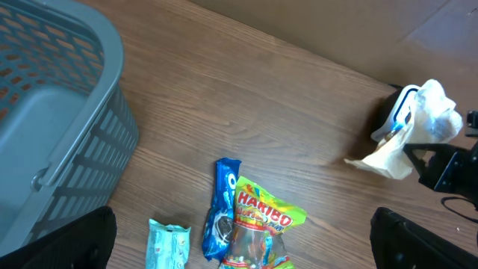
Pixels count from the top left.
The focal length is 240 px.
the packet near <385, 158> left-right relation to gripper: right
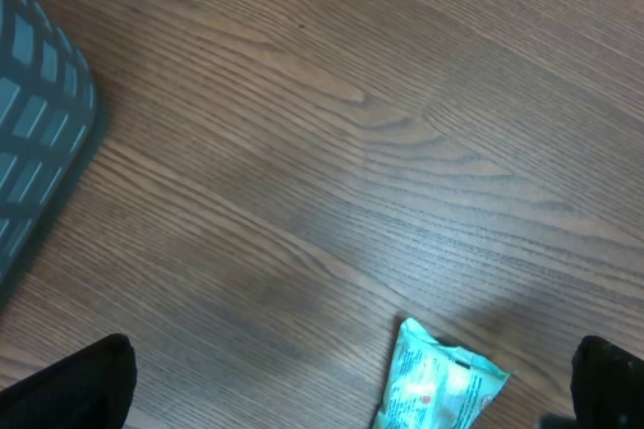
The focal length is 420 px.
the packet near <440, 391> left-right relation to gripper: right
